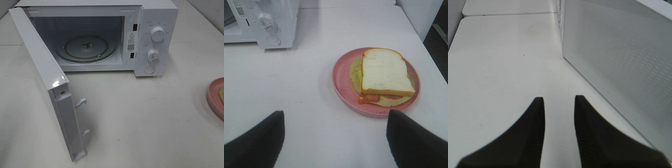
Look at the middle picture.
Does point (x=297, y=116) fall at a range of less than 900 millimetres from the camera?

yes

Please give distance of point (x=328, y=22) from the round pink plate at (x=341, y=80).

279 millimetres

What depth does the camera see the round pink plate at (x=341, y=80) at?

445 millimetres

